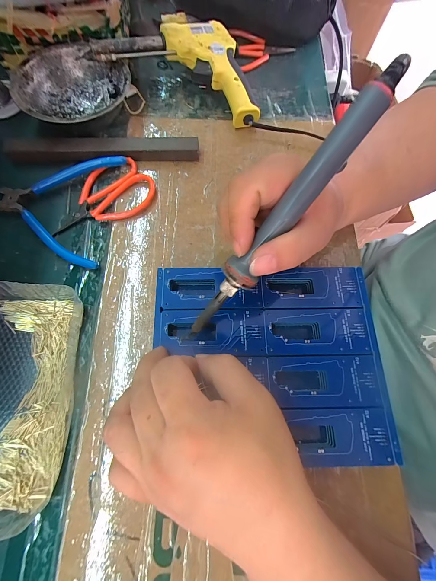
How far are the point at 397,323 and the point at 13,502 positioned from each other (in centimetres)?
35.2

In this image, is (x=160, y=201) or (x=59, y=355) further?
(x=160, y=201)

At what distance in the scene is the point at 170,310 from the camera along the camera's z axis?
0.230m

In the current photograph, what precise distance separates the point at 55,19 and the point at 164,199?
0.784 feet

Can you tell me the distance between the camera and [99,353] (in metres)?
0.234

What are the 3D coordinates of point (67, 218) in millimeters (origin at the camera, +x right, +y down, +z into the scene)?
(-162, -77, 280)

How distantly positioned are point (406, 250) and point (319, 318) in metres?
0.152

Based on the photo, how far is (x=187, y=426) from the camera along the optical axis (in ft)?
0.426

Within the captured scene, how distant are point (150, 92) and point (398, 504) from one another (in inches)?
20.02

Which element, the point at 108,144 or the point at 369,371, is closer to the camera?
the point at 369,371

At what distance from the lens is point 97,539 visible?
0.619 ft

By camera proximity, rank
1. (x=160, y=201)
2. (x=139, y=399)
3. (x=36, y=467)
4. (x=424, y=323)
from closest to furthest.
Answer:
(x=139, y=399) → (x=36, y=467) → (x=424, y=323) → (x=160, y=201)

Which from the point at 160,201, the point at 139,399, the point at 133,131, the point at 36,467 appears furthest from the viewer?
the point at 133,131

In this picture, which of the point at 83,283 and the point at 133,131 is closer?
the point at 83,283

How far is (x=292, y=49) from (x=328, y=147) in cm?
33.4

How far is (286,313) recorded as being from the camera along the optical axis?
232mm

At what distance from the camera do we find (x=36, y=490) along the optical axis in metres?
0.193

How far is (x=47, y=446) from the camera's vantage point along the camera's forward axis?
204mm

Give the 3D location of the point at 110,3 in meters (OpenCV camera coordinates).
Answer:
(-0.120, -0.321, 0.293)

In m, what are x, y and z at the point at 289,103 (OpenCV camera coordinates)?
(0.094, -0.246, 0.345)

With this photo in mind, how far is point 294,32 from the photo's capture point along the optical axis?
370mm

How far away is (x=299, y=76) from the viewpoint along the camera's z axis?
1.182 feet

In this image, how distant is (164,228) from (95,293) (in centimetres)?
9.6
